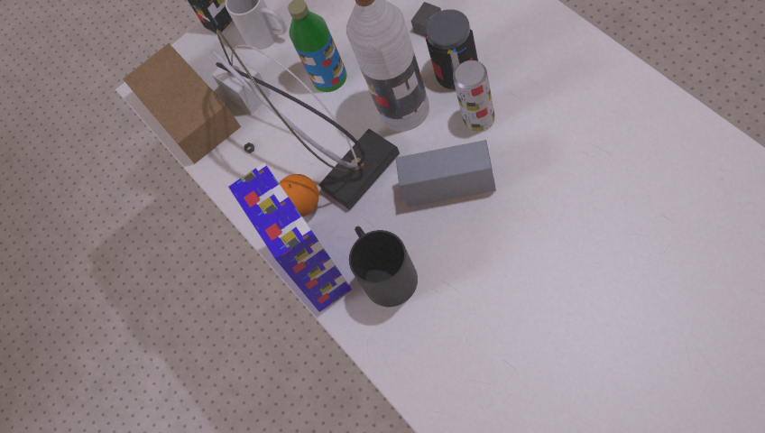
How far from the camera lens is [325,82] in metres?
1.506

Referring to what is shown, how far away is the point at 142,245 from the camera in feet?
8.146

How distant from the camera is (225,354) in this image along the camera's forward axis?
2.284 metres

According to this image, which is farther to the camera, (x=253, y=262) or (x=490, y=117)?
(x=253, y=262)

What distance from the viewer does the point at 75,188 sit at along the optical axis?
2.621m

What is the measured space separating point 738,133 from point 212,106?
0.854 m

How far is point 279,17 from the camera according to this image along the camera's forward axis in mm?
1532

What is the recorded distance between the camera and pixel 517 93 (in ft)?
4.761

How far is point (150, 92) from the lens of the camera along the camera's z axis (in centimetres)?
152.3

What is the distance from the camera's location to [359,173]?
141.9 cm

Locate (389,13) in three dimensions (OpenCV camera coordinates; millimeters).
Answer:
(10, -292, 1246)

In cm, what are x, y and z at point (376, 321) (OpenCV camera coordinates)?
(-0.9, 16.1, 133.0)

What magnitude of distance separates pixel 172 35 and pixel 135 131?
14.14 inches

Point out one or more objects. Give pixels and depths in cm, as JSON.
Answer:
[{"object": "bottle", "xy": [316, 48], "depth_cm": 142.2}, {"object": "can", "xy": [474, 95], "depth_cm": 133.5}]

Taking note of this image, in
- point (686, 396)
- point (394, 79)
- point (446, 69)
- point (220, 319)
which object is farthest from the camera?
point (220, 319)

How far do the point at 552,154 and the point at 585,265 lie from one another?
197mm

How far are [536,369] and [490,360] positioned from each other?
6.7 centimetres

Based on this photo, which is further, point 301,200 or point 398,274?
point 301,200
